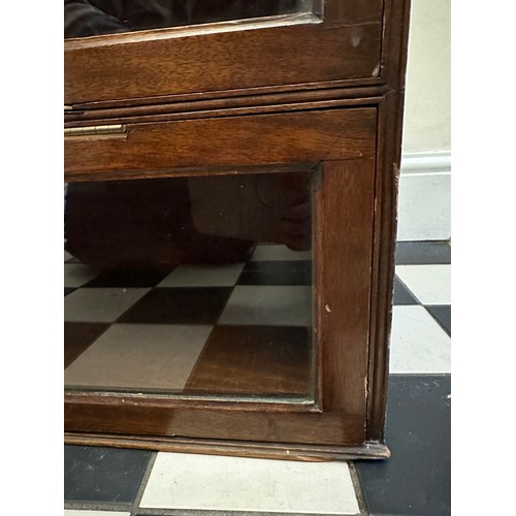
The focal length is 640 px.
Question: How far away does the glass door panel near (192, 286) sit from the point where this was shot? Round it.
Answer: Roughly 61 cm.

